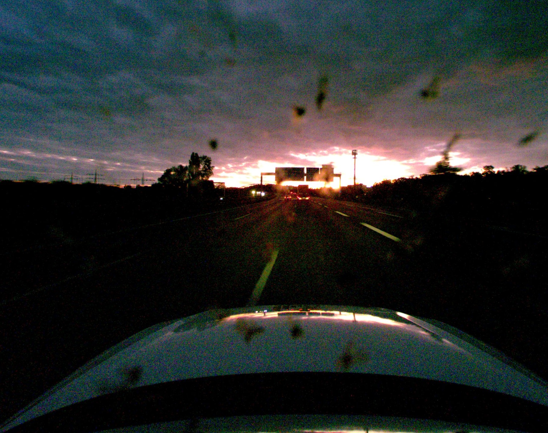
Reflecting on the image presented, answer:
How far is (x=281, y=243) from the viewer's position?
31.1 feet

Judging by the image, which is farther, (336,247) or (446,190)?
(446,190)

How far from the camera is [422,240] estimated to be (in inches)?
366

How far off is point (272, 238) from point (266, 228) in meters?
3.04

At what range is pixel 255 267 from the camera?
6469 mm

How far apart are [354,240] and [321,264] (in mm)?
3667

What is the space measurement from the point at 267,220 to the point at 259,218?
1712 millimetres

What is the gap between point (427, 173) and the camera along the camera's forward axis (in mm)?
35616

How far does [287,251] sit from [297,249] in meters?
0.37

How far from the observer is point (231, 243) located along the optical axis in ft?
32.5

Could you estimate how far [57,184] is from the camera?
49407 mm

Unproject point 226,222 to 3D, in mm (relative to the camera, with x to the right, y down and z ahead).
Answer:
(-2641, 330, 17286)

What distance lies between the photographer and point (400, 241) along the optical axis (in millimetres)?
9228

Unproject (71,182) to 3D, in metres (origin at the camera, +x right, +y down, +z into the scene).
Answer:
(-36.54, -6.23, 55.88)

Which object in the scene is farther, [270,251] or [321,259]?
[270,251]

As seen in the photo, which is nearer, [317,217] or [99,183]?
[317,217]

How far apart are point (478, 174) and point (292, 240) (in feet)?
108

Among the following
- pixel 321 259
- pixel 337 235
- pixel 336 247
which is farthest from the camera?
pixel 337 235

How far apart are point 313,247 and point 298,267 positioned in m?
2.37

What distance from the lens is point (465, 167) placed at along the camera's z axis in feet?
108

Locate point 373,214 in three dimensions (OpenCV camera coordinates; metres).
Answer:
(7.62, -0.15, 22.01)

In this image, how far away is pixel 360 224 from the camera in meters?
14.5

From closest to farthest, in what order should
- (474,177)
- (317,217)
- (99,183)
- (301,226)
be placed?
(301,226)
(317,217)
(474,177)
(99,183)
